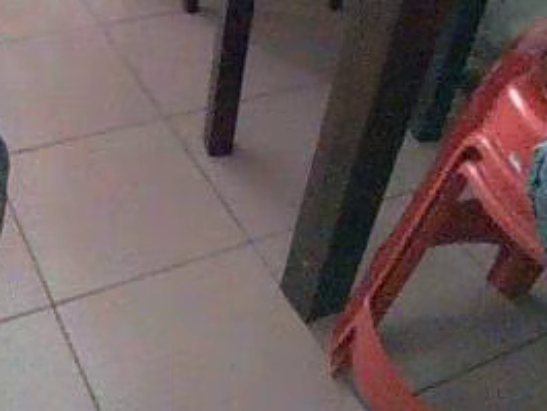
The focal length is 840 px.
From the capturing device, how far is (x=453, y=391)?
955mm

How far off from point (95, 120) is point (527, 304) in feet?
1.943

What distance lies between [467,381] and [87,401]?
1.354ft

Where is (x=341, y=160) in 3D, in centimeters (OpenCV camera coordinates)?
(6.5, -4.6, 81.8)

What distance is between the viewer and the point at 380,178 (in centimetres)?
84.1

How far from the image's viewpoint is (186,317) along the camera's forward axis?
0.940 metres

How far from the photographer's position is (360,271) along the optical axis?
3.384 feet

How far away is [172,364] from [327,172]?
0.264 metres

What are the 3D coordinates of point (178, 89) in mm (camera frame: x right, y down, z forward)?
(-135, -165, 1174)

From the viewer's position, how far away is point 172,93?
1.166 m

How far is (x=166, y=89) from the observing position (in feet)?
3.843

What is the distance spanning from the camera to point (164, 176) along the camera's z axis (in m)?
1.062

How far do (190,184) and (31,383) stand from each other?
31.9 centimetres

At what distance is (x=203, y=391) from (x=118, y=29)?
60.4 cm

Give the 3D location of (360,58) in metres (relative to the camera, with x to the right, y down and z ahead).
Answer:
(0.077, -0.131, 0.742)

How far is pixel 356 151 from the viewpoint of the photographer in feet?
2.607

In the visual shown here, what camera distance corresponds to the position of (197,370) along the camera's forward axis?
2.961ft
